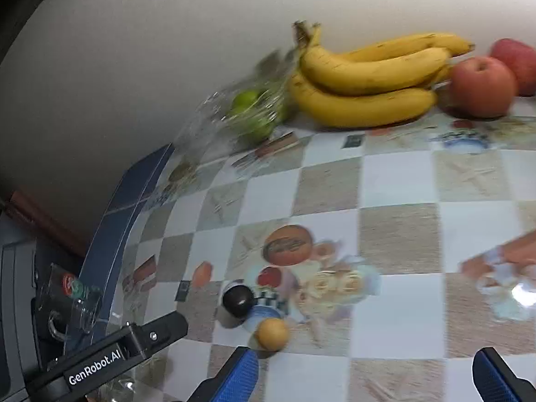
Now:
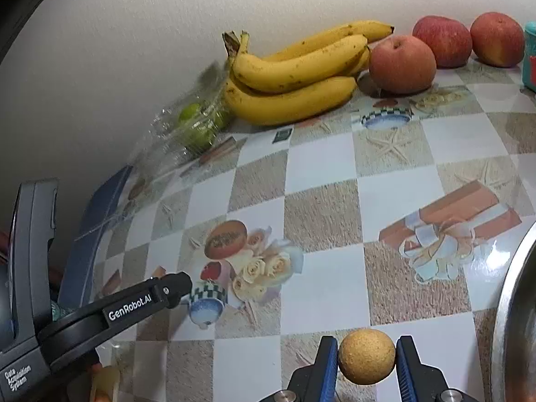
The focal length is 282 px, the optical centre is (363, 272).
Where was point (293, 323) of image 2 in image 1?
[364, 347]
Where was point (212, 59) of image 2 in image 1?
[275, 47]
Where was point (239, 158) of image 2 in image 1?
[304, 158]
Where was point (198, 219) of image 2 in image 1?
[255, 217]
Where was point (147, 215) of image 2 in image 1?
[193, 202]
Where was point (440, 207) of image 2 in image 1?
[518, 246]
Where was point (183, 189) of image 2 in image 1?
[237, 181]
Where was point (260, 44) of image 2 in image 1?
[330, 38]
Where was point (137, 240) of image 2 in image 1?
[179, 227]
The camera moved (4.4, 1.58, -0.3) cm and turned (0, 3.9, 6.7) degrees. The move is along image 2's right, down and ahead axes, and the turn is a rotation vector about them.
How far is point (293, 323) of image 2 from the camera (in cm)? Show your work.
Match in image 1: (364, 347)
Lens distortion: small
Corrected for the turn = (364, 347) rotated by (0, -3.9, -6.7) degrees = (354, 348)
Disparity in x = 354 - 293 = 61 px
Pixels from centre = 354 - 363 = -9 px
Depth = (focal length · move right - pixels from centre · move ahead) / disparity = (282 · 4.4 - (-9) · (-0.3)) / 61 = (1240.8 - 2.7) / 61 = 1238.1 / 61 = 20.3 cm
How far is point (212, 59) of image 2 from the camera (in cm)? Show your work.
Match in image 1: (275, 47)
Lens distortion: too large to triangulate
Depth by eye ≈ 29.7 cm
